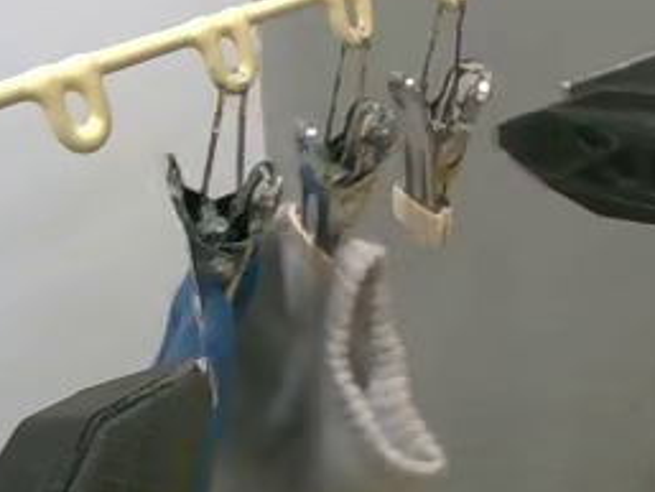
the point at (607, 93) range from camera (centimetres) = 19.4
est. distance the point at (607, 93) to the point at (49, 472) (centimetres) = 14.7
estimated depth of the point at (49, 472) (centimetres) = 7.8
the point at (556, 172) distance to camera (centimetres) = 19.9
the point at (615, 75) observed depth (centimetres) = 20.2
